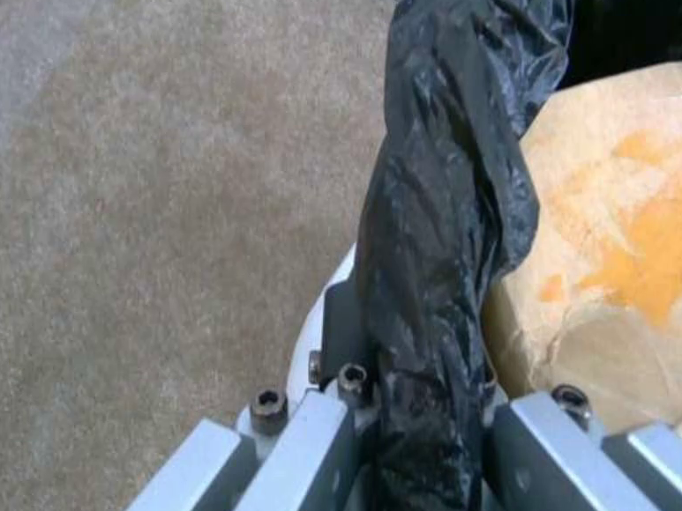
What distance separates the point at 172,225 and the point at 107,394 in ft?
0.420

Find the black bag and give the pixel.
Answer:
(446,223)

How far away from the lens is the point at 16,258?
36.0 centimetres

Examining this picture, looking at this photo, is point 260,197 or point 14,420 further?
point 260,197

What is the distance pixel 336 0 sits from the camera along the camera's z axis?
1.877ft

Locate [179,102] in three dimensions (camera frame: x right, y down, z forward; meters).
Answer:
(-0.168, -0.119, 0.453)

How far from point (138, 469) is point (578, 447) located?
14.33 inches

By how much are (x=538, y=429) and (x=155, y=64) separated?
0.473 metres

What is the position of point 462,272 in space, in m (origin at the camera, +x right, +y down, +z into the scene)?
(0.025, 0.003, 0.089)

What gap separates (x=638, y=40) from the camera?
156mm

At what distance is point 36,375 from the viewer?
0.344 m

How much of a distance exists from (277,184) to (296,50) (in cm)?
14.1

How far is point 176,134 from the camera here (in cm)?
44.2

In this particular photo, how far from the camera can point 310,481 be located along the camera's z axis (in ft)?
0.239

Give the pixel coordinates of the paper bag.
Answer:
[658, 259]

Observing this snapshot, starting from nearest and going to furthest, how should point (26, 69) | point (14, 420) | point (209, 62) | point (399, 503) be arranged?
point (399, 503) → point (14, 420) → point (26, 69) → point (209, 62)

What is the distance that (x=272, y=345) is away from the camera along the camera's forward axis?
42.1 cm

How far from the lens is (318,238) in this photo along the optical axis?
0.471 metres
